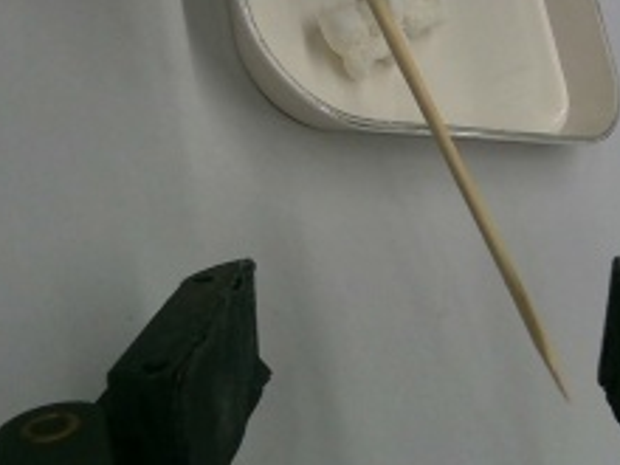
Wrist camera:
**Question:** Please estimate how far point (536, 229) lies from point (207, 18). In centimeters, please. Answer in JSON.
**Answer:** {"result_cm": 12.1}

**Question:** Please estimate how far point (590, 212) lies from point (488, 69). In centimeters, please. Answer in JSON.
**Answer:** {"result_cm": 6.6}

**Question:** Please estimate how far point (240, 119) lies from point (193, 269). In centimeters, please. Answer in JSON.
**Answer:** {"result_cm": 4.0}

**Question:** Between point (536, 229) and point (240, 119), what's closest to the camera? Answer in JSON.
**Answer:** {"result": "point (240, 119)"}

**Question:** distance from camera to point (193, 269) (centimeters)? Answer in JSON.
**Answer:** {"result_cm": 13.5}

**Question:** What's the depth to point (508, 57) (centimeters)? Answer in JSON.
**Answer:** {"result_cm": 21.2}

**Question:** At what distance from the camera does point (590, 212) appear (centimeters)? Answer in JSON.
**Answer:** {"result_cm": 21.7}

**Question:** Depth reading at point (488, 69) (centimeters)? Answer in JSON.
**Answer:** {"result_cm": 20.4}

